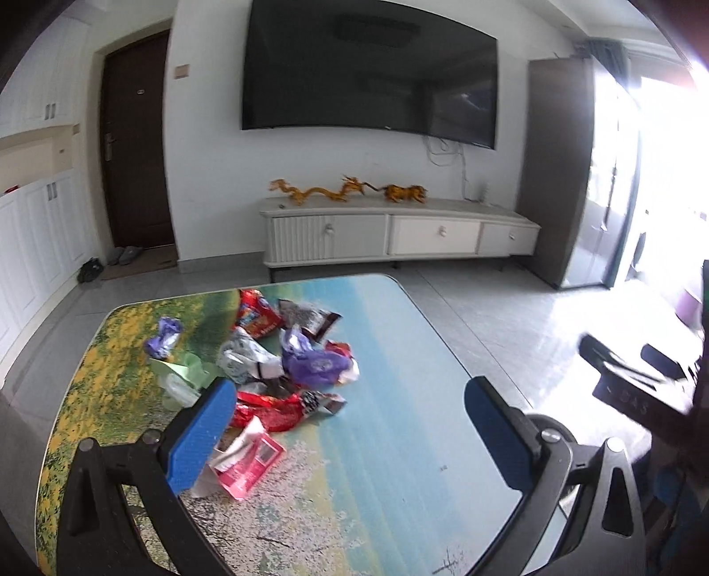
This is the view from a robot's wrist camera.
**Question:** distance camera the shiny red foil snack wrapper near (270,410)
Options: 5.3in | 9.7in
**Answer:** 9.7in

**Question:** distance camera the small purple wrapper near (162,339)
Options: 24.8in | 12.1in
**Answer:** 12.1in

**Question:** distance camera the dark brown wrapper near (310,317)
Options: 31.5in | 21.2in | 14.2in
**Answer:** 14.2in

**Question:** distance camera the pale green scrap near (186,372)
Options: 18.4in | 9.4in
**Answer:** 9.4in

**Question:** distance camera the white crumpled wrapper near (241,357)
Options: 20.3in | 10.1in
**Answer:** 10.1in

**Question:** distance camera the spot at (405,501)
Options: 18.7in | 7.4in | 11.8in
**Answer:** 7.4in

